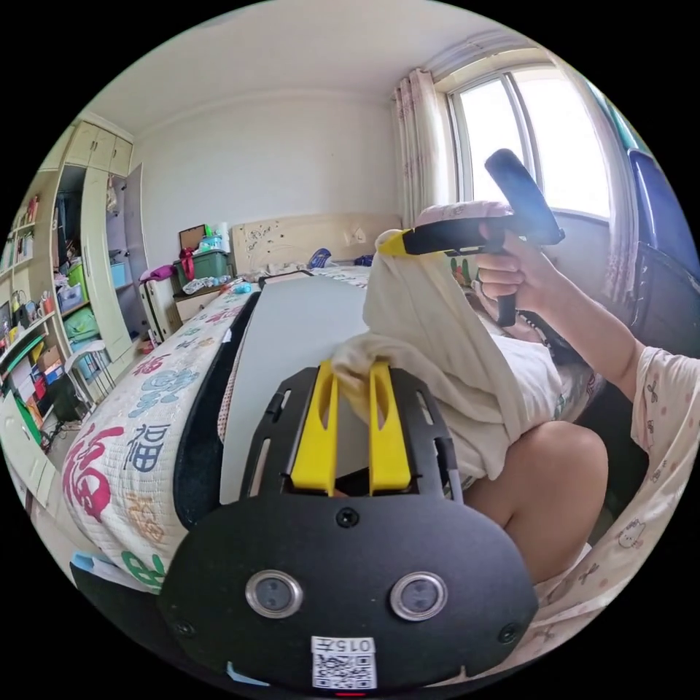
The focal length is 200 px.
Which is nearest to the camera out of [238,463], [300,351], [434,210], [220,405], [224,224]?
[238,463]

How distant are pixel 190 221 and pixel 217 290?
1697mm

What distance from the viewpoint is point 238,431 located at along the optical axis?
359mm

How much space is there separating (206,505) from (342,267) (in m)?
3.060

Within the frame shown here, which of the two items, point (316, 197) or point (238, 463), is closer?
point (238, 463)

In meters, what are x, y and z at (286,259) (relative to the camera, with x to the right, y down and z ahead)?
(-1.086, -1.638, 3.050)

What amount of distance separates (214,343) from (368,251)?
3372 mm

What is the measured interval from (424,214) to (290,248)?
7.042 ft

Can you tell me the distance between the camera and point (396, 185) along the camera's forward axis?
2.955m

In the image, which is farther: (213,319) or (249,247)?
(249,247)

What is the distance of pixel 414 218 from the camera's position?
2.764 m

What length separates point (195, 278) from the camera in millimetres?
2321

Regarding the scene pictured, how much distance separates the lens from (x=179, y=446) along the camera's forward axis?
313 mm

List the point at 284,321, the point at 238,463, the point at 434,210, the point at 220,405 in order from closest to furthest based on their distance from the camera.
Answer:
the point at 238,463
the point at 220,405
the point at 284,321
the point at 434,210

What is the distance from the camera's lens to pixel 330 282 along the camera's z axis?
172.1 cm

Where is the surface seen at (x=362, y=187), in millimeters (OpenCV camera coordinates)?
(162, -3011, 2877)

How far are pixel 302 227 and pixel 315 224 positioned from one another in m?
0.233

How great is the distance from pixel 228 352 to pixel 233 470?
19.58 inches

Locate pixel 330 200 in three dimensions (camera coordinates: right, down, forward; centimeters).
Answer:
(-37.9, -269.3, 288.7)

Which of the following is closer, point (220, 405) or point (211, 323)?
point (220, 405)

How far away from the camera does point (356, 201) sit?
2.989m

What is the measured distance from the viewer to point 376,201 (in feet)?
10.051

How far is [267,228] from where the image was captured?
2.789 metres
